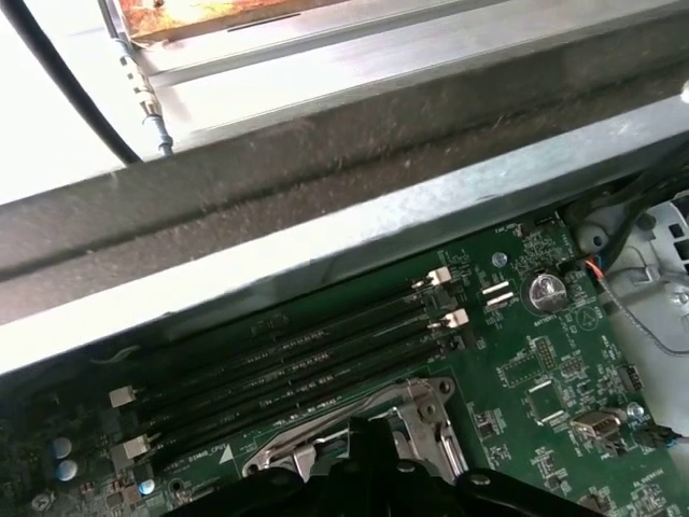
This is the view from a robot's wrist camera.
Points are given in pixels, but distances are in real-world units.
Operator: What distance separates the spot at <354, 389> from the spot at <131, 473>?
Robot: A straight line from the spot at <354, 389> to the spot at <131, 473> would be 10cm long.
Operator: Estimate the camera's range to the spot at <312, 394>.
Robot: The spot at <312, 394> is at a depth of 19cm.
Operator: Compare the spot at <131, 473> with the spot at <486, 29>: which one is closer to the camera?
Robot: Of the spot at <131, 473> and the spot at <486, 29>, the lower depth value goes to the spot at <131, 473>.
